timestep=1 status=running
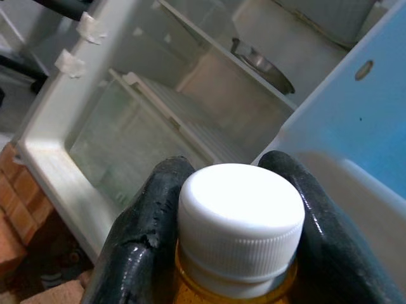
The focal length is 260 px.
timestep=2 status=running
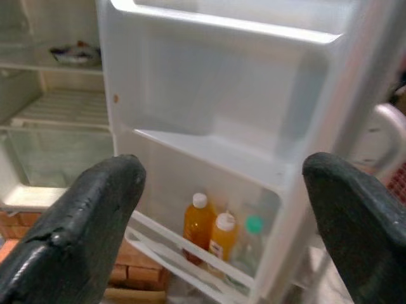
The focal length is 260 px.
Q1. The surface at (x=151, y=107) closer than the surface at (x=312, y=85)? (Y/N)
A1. N

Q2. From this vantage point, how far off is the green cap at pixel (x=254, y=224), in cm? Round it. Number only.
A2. 47

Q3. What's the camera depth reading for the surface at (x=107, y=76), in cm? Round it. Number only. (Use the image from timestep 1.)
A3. 57

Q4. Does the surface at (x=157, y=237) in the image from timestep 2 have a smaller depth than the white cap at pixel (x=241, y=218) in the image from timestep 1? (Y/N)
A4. N

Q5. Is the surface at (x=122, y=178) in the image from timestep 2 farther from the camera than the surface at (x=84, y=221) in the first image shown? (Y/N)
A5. N

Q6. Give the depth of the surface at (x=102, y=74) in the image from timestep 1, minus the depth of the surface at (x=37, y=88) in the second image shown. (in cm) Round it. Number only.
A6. -34

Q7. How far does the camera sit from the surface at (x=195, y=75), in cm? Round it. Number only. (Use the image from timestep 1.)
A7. 78

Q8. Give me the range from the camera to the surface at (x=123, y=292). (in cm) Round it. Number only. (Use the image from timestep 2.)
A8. 81

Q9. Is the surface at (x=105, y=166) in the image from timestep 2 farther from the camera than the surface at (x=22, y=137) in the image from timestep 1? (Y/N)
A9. N

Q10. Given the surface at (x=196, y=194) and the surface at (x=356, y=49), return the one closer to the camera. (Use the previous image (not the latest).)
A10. surface at (x=196, y=194)

